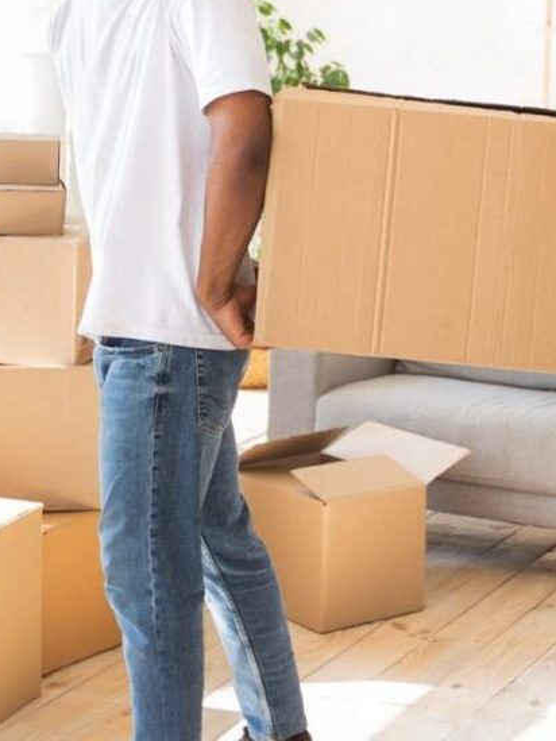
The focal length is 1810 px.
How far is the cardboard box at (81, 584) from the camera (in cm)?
342.2
